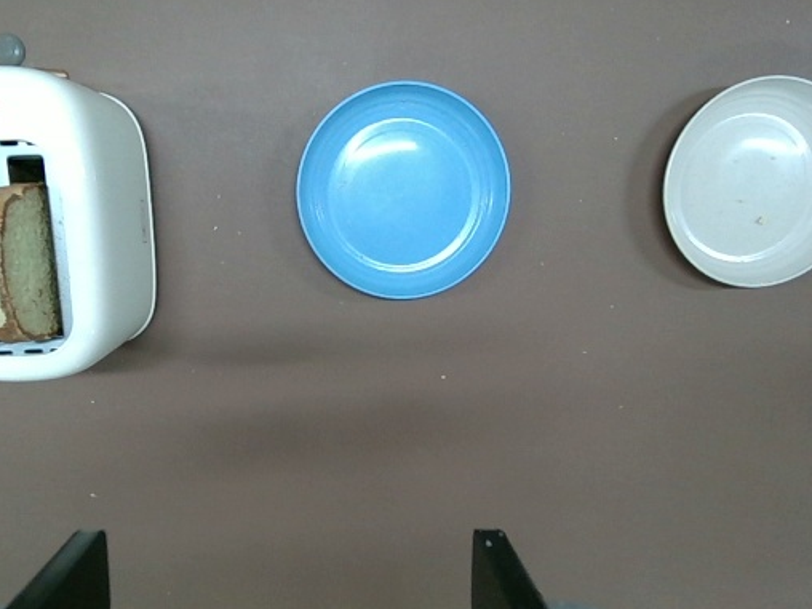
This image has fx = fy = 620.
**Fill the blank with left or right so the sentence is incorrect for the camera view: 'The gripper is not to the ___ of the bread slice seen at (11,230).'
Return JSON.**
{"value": "right"}

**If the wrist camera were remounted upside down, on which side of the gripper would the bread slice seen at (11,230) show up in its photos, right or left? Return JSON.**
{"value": "right"}

